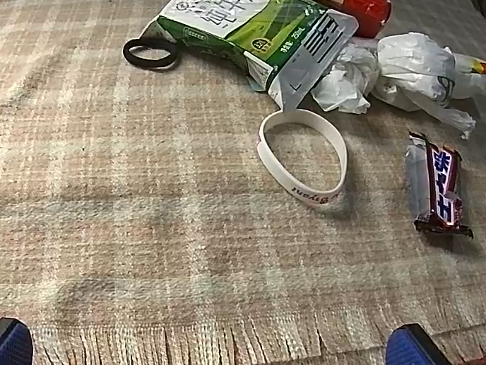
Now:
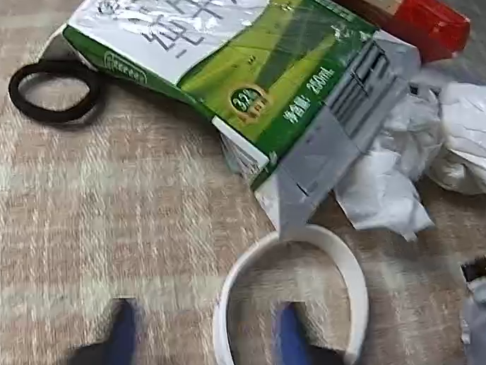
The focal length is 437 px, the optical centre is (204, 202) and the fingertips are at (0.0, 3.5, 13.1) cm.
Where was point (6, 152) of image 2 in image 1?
[124, 81]
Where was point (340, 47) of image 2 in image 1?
[308, 17]
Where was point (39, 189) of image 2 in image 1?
[146, 96]
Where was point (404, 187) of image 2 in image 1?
[351, 88]
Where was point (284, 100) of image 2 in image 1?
[279, 43]
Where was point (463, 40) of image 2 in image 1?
[386, 14]
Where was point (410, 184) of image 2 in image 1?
[356, 89]
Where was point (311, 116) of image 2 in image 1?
[294, 49]
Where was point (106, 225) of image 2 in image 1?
[185, 111]
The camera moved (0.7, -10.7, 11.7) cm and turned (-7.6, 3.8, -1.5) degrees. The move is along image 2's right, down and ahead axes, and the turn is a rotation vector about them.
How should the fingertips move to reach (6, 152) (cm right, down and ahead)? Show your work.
Match in image 1: (124, 81)
Lens distortion: significant, but it mostly cancels in the depth
Corrected for the turn = (124, 81) rotated by (7.6, -3.8, 1.5) degrees = (93, 11)
Disparity in y = 11 - 152 = -141 px
Pixels from centre = 11 - 202 = -191 px
Depth = (focal length * move down - pixels from centre * move ahead) / disparity = (437 * (-10.7) - (-191) * 11.7) / (-141) = (-4675.9 - (-2234.7)) / (-141) = -2441.2 / (-141) = 17.3 cm
Right of the camera: about -8.6 cm
Down from the camera: about -2.2 cm
From the fingertips = (right, down, depth) - fingertips = (-8.6, -2.2, 17.3) - (0.0, 3.5, 13.1) = (-8.6, -5.7, 4.2) cm
Between the fingers? no
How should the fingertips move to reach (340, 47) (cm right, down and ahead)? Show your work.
Match in image 1: (308, 17)
Lens distortion: too large to triangulate
Depth: about 15.2 cm
Right of the camera: about 5.1 cm
Down from the camera: about -5.9 cm
From the fingertips = (right, down, depth) - fingertips = (5.1, -5.9, 15.2) - (0.0, 3.5, 13.1) = (5.1, -9.4, 2.1) cm
Between the fingers? no
